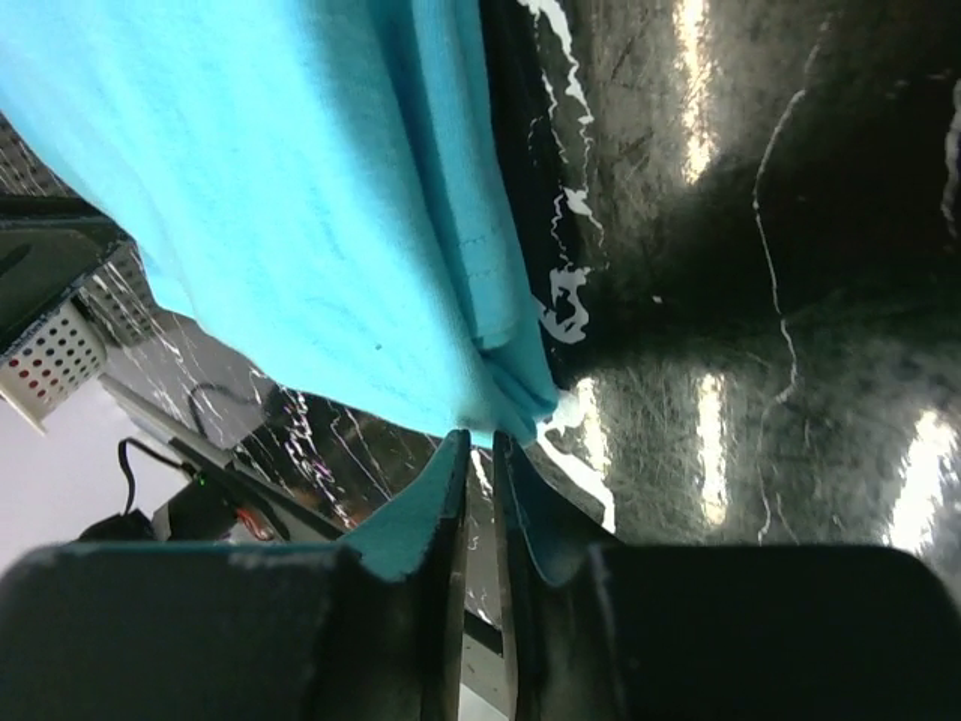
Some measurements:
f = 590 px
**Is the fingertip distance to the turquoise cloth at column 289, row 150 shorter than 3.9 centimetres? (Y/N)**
N

